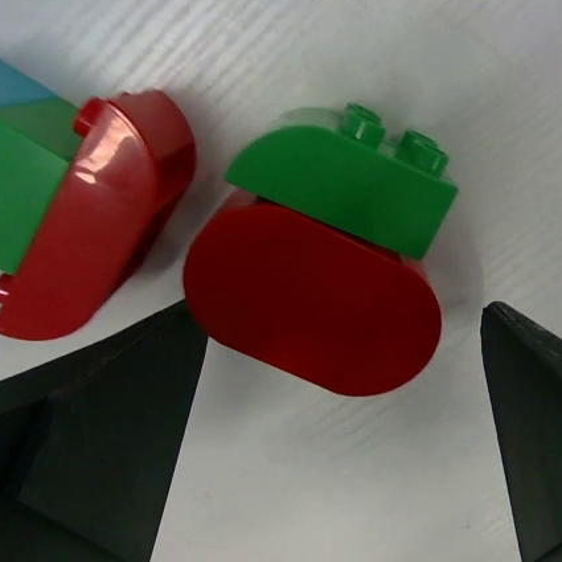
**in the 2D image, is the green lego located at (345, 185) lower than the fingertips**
No.

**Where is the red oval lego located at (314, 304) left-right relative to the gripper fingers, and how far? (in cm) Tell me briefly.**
Probably 0.5 centimeters to the left.

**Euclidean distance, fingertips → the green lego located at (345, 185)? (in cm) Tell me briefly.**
I estimate 5.0 centimeters.

